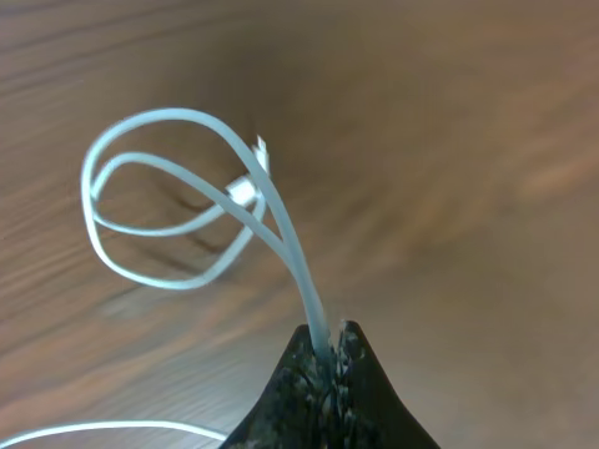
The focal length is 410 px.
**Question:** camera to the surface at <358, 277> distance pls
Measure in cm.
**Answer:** approximately 25.4 cm

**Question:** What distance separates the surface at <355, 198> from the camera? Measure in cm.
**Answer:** approximately 26.0 cm

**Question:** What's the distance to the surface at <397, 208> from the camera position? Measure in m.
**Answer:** approximately 0.260 m

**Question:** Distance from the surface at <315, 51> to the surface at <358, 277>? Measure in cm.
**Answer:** approximately 15.2 cm

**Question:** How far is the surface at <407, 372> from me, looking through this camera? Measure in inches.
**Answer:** approximately 9.8 in

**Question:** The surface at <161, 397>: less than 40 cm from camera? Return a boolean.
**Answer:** true

